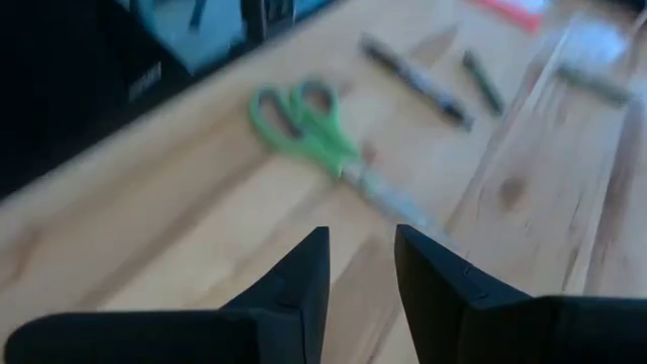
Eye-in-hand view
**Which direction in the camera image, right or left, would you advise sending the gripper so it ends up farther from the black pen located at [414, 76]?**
Left.

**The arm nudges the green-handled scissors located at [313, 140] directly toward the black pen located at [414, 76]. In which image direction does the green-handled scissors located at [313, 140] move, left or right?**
Right.

